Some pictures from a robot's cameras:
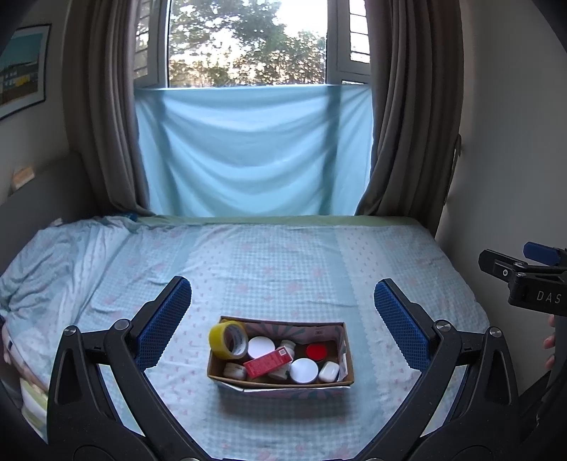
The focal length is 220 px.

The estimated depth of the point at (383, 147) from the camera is 85.1 cm.
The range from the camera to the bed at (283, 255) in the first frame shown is 80.7 cm.
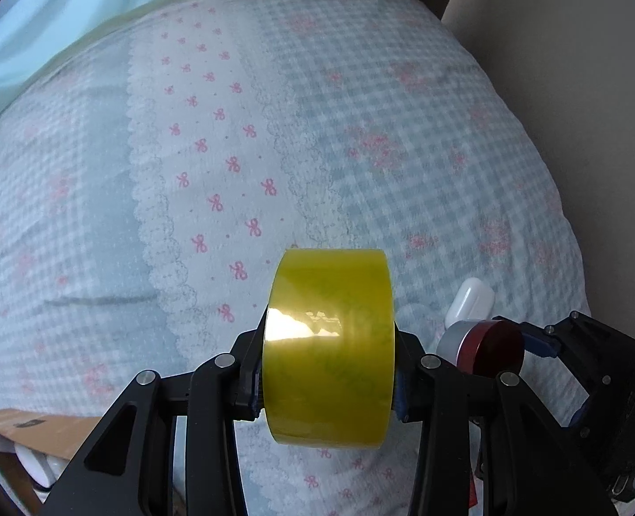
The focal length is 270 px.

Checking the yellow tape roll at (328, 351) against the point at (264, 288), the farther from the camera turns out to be the point at (264, 288).
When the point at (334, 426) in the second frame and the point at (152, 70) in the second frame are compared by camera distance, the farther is the point at (152, 70) in the second frame.
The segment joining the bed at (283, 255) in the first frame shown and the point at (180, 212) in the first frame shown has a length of 80.8 cm.
